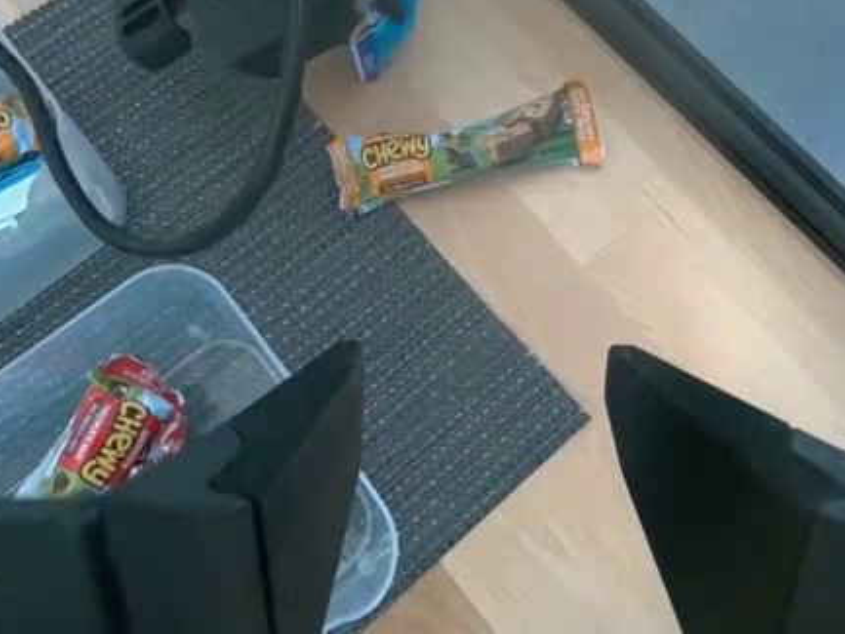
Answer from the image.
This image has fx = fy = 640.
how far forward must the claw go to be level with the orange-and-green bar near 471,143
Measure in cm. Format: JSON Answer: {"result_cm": 21.6}
